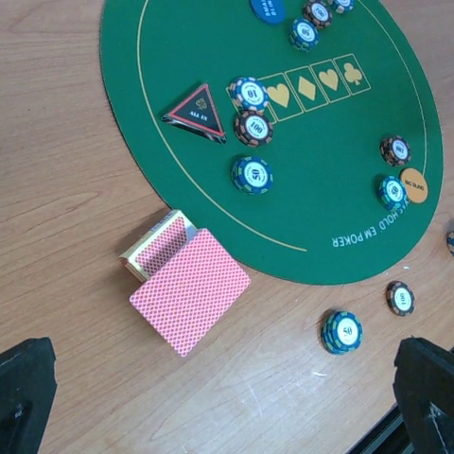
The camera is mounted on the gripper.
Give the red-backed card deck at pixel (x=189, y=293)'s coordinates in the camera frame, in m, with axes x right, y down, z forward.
(-0.027, 0.052, 0.300)
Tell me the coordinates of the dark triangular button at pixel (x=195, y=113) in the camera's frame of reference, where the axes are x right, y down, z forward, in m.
(-0.027, -0.114, 0.368)
